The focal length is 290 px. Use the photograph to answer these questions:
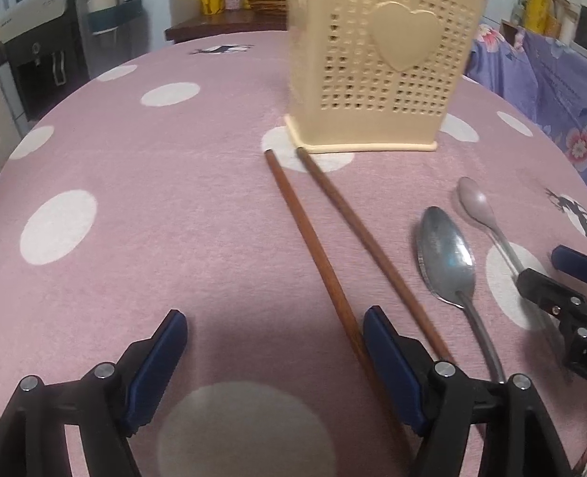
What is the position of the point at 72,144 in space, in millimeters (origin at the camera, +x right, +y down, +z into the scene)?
(-218, -93, 215)

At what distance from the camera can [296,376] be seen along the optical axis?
11.1 centimetres

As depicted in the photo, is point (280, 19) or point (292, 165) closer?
point (292, 165)

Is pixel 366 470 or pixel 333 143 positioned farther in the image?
pixel 333 143

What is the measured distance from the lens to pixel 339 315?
130mm

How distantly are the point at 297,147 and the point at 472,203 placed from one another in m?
0.136

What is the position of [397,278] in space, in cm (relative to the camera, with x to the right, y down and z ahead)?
(5.4, 2.1, 14.2)

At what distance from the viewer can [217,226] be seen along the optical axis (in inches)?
6.29

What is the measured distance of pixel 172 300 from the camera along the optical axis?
129mm

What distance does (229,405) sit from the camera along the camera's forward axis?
0.332ft

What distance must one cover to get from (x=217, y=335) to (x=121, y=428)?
71 mm

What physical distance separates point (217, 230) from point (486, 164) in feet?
0.823

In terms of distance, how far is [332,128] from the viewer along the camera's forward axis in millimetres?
199

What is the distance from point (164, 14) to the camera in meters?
0.627

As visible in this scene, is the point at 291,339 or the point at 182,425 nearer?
the point at 182,425

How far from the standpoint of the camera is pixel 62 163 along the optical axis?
195 mm

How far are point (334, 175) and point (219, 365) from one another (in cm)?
14.2
